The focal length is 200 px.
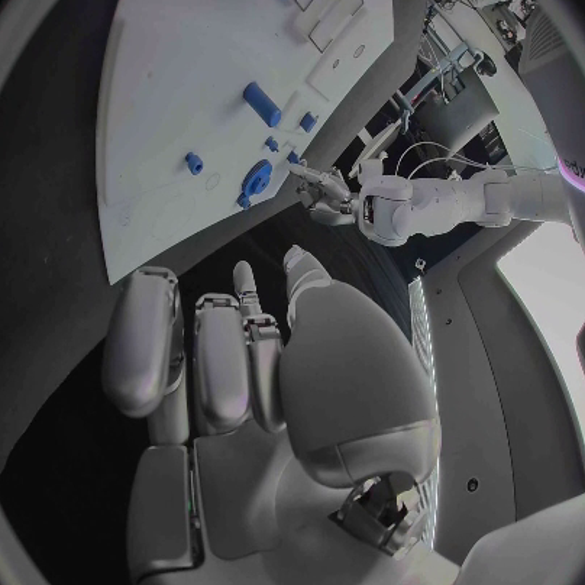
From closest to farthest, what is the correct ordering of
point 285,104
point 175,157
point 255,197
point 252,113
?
1. point 175,157
2. point 252,113
3. point 285,104
4. point 255,197

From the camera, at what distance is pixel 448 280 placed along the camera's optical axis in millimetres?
1987

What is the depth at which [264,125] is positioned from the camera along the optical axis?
0.706ft

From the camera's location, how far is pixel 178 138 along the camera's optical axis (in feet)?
0.399

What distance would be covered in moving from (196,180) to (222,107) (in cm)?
8.4

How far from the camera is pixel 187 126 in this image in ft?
0.395

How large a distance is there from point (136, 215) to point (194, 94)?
10.9 centimetres

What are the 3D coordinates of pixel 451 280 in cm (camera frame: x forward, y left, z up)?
(193.7, -195.5, 13.4)

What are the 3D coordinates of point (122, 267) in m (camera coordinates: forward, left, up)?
(0.175, 0.198, 0.025)

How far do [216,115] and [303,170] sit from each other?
23.4 centimetres

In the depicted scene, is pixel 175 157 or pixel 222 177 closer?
pixel 175 157

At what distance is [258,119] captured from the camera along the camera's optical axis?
0.190 m

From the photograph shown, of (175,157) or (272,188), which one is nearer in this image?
(175,157)

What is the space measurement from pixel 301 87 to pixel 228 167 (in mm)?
130

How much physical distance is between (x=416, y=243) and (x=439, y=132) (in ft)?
6.077

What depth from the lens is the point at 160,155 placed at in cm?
11.8

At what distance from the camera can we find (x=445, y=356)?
136.6cm

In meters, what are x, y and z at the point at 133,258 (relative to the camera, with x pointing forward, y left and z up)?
(0.186, 0.189, 0.034)

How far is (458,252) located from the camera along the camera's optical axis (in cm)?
212.8

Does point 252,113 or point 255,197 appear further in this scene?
point 255,197

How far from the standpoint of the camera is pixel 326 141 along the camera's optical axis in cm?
45.5

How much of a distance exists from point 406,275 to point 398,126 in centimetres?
200.4

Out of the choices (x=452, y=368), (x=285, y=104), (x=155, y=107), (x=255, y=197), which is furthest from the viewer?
(x=452, y=368)
